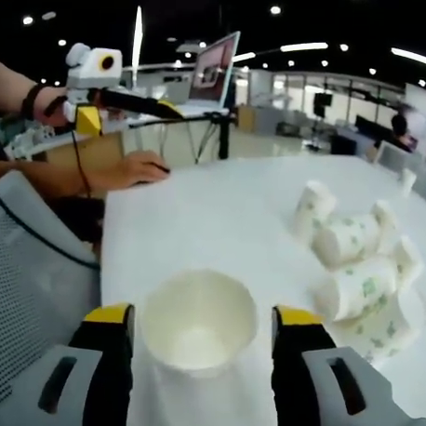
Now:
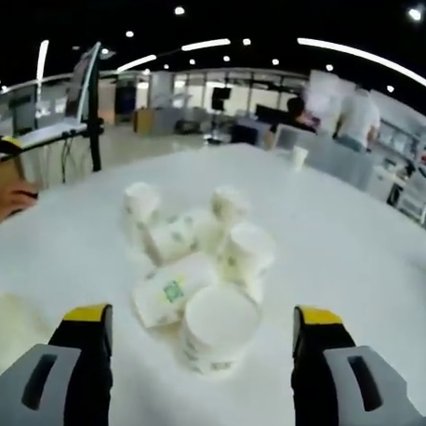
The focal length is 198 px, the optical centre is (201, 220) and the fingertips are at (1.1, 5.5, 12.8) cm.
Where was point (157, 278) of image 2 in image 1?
[356, 274]
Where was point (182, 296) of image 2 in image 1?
[374, 293]
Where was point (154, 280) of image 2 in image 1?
[354, 275]
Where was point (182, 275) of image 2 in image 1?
[376, 274]
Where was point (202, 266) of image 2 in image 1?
[387, 269]
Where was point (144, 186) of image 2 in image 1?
[319, 185]
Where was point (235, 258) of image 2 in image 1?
[403, 266]
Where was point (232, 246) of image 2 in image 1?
[402, 256]
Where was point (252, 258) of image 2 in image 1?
[414, 268]
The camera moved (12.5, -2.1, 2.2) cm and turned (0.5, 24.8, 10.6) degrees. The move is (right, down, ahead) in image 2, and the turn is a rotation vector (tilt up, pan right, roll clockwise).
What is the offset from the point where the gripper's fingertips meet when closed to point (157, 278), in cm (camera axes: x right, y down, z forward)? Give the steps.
In image 1: (356, 274)
Lens distortion: too large to triangulate
Depth ≈ 17.3 cm
Right of the camera ≈ -4.0 cm
Down from the camera ≈ 5.3 cm
From the fingertips = (right, down, depth) - fingertips = (-4.0, 5.3, 17.3) - (1.1, 5.5, 12.8) = (-5.1, -0.2, 4.5) cm
Would closing now pinch that exact spot? no
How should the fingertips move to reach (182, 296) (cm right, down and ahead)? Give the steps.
In image 1: (374, 293)
Lens distortion: too large to triangulate
Depth ≈ 16.4 cm
Right of the camera ≈ -1.6 cm
Down from the camera ≈ 6.6 cm
From the fingertips = (right, down, depth) - fingertips = (-1.6, 6.6, 16.4) - (1.1, 5.5, 12.8) = (-2.7, 1.1, 3.6) cm
Would closing now pinch that exact spot? no
